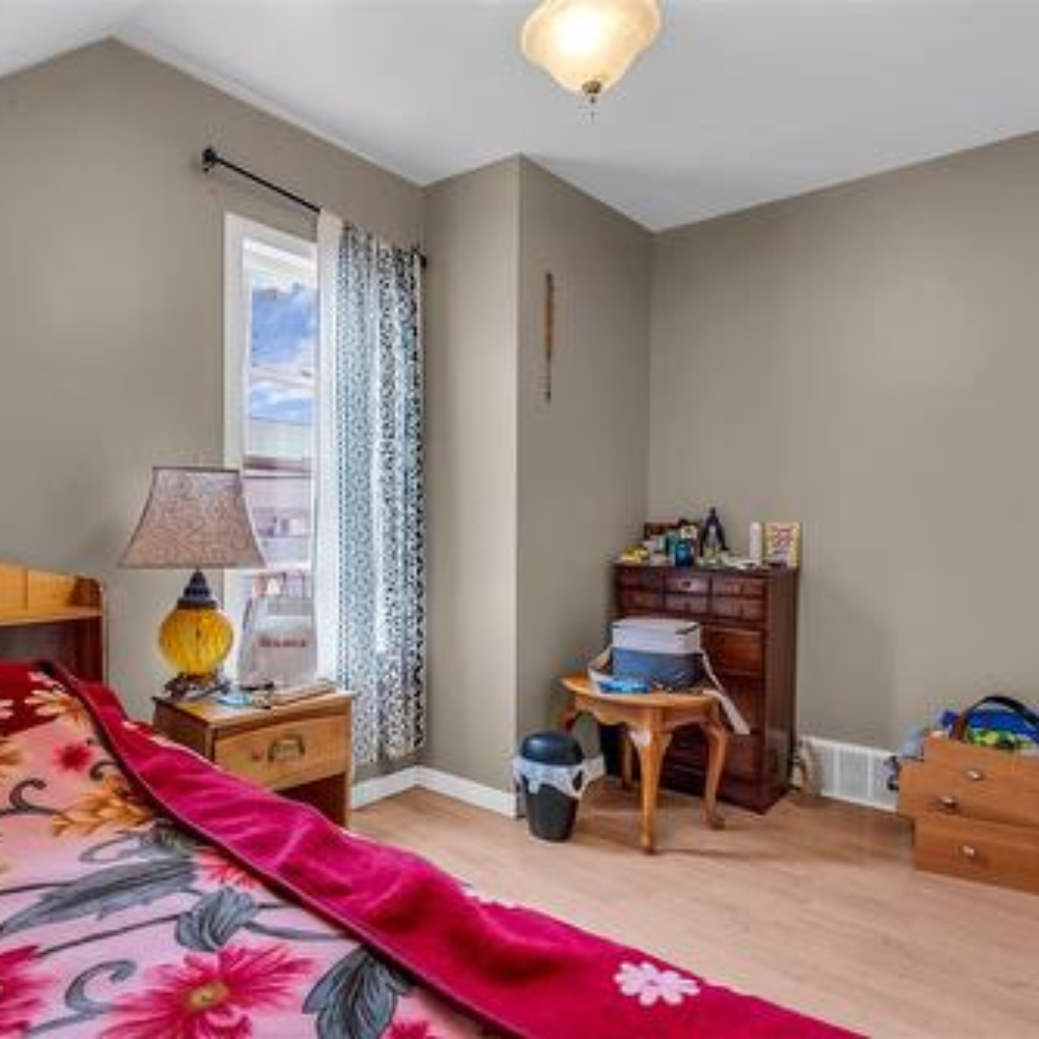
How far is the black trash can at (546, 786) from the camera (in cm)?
265.0
